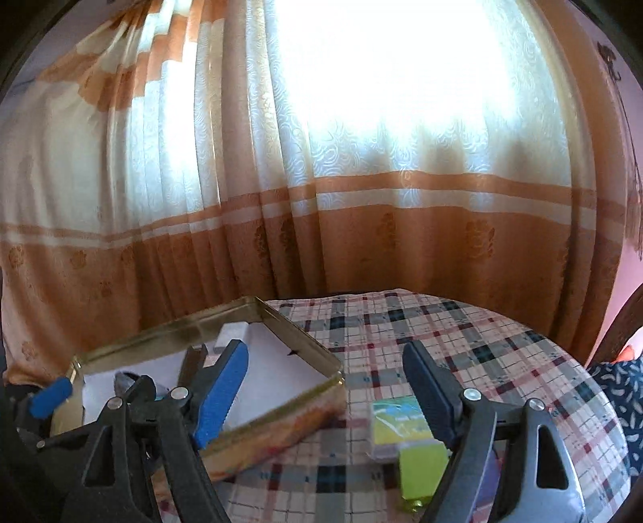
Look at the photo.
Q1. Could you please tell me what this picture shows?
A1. It shows a table with a patterned cloth and a few objects on it in front of a curtained window, with black gripper fingers in the foreground.

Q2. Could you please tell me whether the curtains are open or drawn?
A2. The curtains are drawn across the window.

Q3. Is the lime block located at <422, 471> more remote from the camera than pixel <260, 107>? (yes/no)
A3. no

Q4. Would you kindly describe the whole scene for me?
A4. A round table covered with a checked cloth stands in front of a bright window with cream and orange-brown curtains. On the table are a shallow gold-edged box with a pale interior holding some items, and a lime-green block beside a light-coloured, patterned item. Black gripper parts with blue pads reach in from the bottom of the view.

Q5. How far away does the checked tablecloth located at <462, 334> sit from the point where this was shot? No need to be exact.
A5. ~258 mm

